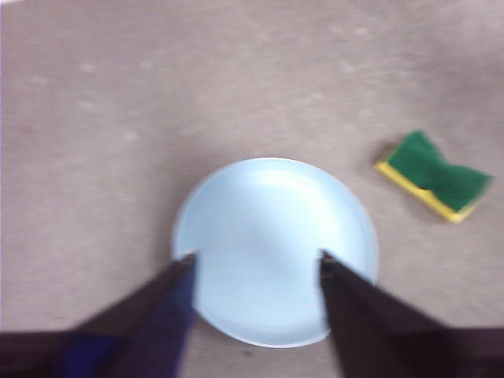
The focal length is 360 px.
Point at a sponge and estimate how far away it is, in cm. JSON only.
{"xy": [434, 174], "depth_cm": 40.0}
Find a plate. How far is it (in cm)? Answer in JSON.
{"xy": [271, 237], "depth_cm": 38.7}
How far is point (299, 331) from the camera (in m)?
0.333
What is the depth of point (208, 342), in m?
0.337
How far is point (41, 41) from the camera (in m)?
0.543
